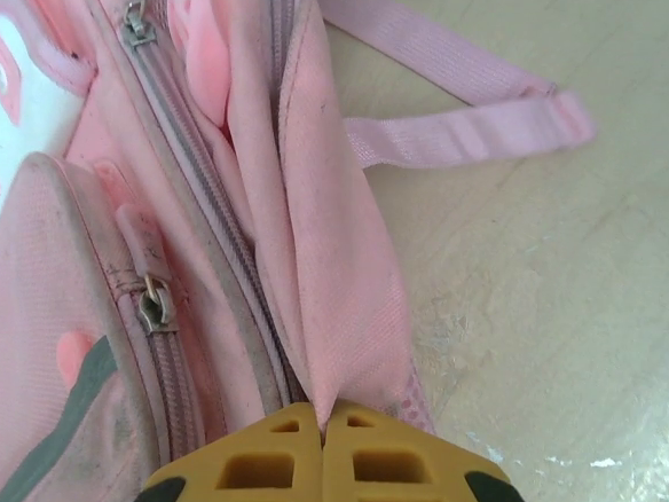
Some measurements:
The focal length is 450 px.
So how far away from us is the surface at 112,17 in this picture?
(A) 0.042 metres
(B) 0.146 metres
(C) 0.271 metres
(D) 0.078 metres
B
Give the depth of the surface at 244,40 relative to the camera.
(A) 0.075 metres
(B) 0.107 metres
B
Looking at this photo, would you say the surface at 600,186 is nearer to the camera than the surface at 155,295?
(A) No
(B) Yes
A
